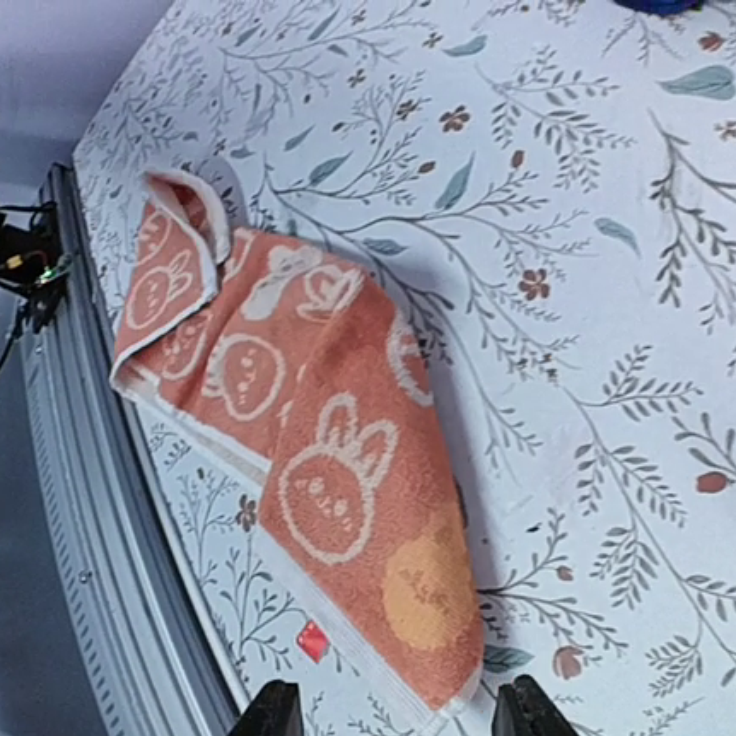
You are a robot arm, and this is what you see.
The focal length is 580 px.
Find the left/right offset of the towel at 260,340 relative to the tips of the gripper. 2.6 inches left or so.
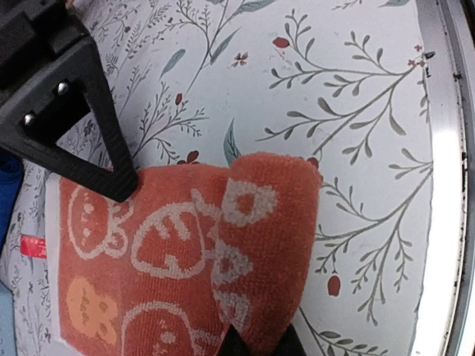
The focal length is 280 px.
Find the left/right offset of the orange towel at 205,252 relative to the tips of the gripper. 0.9 inches left or so.
